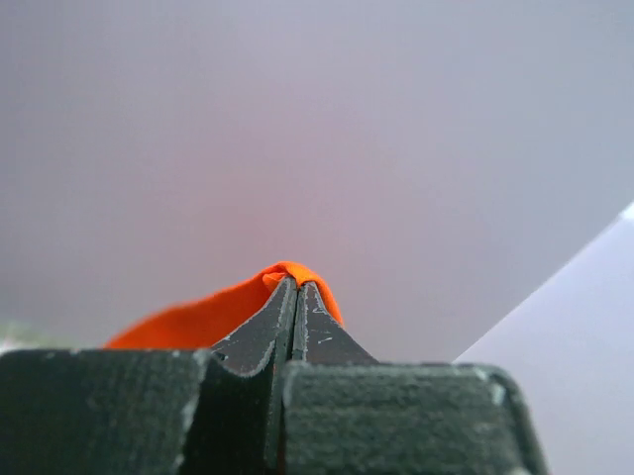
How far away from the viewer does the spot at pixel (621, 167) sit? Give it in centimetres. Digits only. 80.0
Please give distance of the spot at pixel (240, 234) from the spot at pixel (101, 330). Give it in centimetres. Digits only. 34.3
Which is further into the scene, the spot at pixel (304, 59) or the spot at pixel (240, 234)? spot at pixel (240, 234)
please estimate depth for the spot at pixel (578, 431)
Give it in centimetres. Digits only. 77.9
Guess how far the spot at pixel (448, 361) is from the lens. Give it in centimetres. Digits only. 106.5
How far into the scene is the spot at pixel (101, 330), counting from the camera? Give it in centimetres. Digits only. 75.7
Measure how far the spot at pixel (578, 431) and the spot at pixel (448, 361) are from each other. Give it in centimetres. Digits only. 33.6
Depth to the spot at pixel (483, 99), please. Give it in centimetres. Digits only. 65.7
